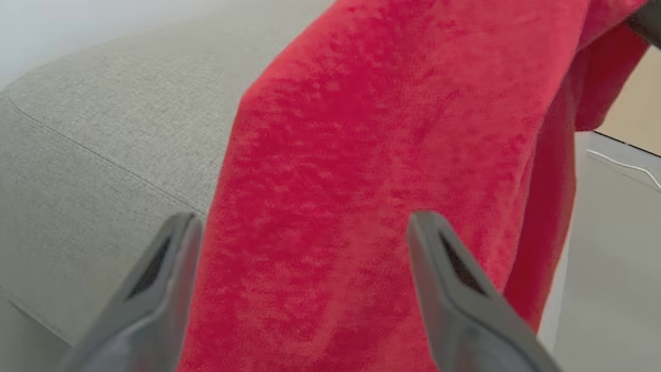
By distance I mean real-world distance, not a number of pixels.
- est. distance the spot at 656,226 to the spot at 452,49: 129.6 cm
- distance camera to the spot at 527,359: 7.4 cm
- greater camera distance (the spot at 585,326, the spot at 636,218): The spot at 636,218
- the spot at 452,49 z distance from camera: 15.9 cm
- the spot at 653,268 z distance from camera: 108.0 cm
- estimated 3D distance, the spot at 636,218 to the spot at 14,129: 128.8 cm
